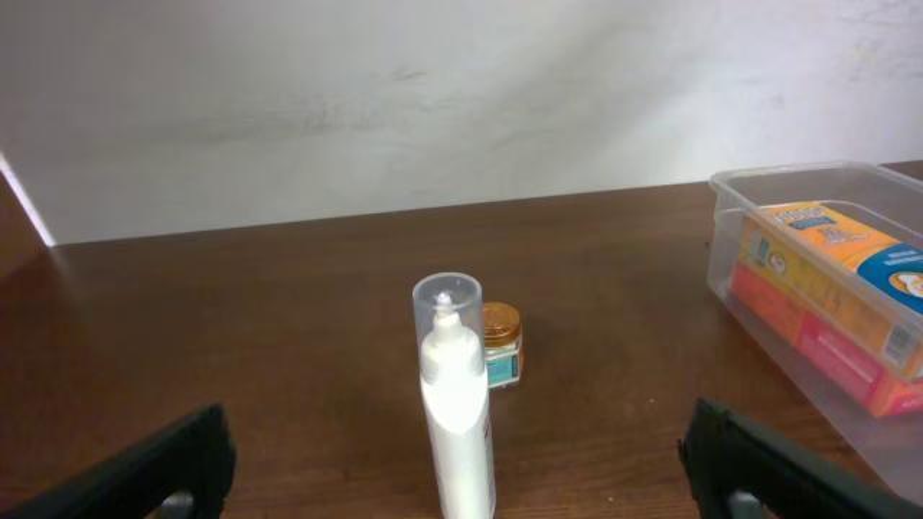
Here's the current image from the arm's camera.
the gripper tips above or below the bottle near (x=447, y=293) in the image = Below.
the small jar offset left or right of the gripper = 0.03 metres right.
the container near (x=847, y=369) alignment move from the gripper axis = 0.22 metres right / 0.10 metres down.
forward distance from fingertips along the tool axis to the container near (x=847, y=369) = 0.14 metres.
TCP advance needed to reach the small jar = 0.20 metres.
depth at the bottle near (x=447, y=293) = 0.19 metres.
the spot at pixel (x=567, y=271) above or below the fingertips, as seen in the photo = Above.
